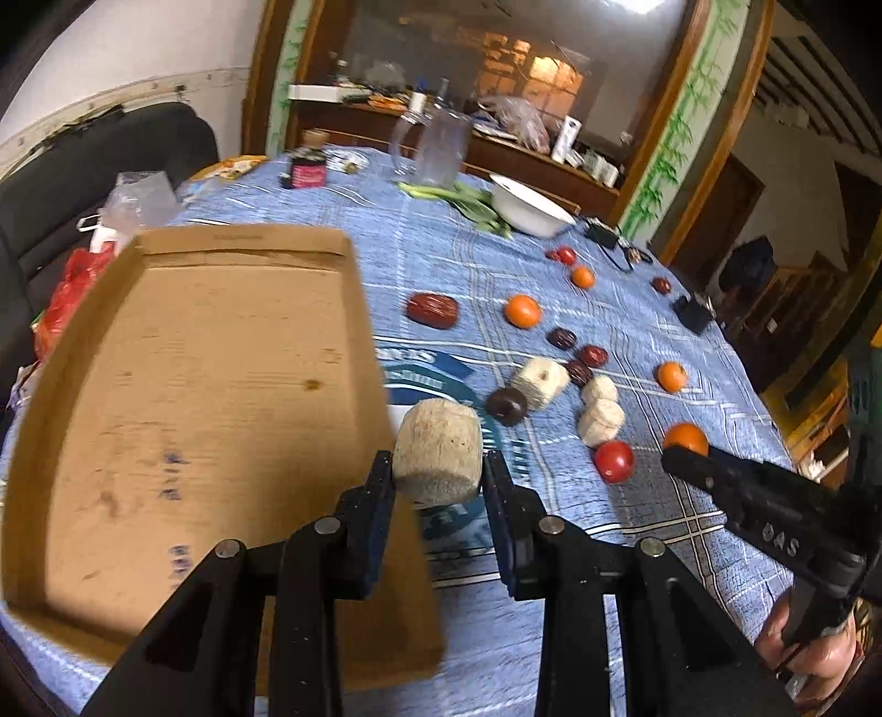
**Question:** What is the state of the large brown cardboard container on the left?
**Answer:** Open at the top and empty

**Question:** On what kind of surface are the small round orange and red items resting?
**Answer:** They are resting on a blue cloth patterned with white lines.

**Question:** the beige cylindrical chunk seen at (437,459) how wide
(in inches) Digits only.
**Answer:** 1.2

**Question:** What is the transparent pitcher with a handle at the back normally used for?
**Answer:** Holding and pouring liquids

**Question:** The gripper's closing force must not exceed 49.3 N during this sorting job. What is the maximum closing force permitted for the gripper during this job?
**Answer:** The maximum permitted closing force is 49.3 N.

